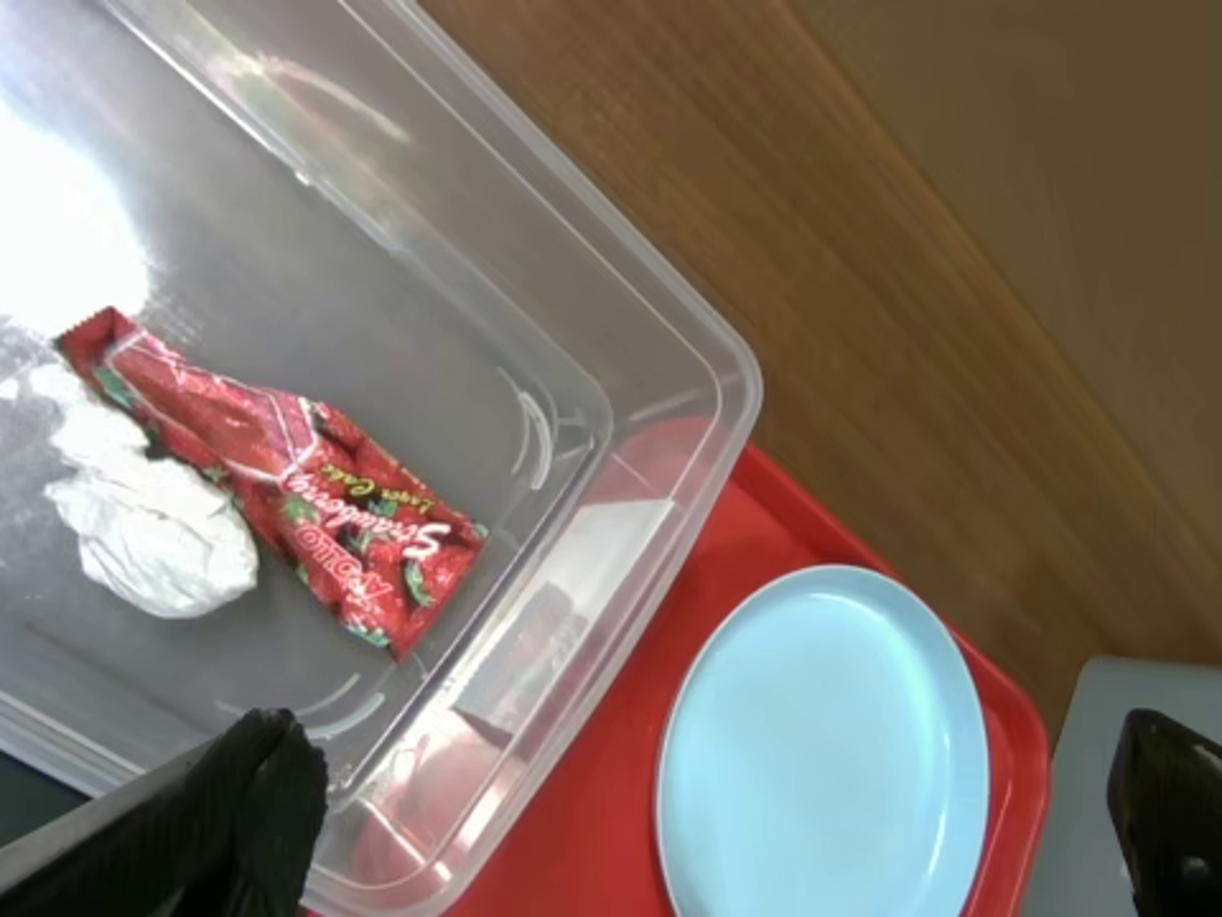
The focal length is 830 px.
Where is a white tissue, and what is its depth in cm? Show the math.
Position in the image: (164, 533)
Endpoints: (82, 554), (158, 458)
Size in the image = √((158 − 82)² + (554 − 458)²) = 122 px
True size ≈ 3.2 cm
Depth = focal length × true size ÷ size in the image = 830 × 3.2 ÷ 122 = 21.8 cm
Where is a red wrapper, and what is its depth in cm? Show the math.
Position in the image: (378, 546)
Endpoints: (94, 317), (444, 602)
Size in the image = √((444 − 94)² + (602 − 317)²) = 451 px
True size ≈ 13.4 cm
Depth = focal length × true size ÷ size in the image = 830 × 13.4 ÷ 451 = 24.7 cm
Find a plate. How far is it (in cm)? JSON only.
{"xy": [821, 801], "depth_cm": 37.0}
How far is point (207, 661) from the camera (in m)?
0.25
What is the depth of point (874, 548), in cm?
42.1
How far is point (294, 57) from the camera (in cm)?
26.0
